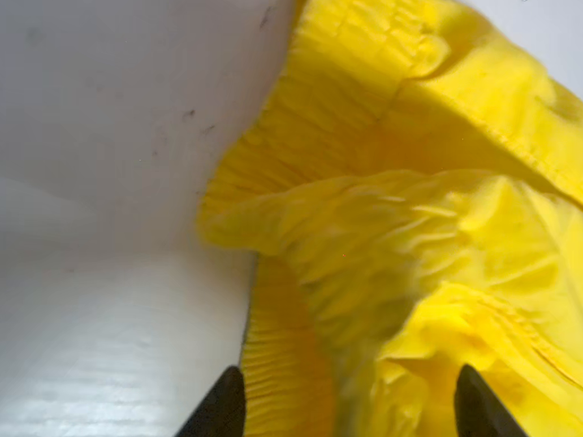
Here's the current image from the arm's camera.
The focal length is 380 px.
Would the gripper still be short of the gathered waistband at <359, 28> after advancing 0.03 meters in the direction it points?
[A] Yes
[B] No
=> [A] Yes
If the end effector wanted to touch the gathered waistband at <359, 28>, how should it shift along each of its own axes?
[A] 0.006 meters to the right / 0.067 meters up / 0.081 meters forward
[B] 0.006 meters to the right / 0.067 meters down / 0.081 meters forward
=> [A] 0.006 meters to the right / 0.067 meters up / 0.081 meters forward
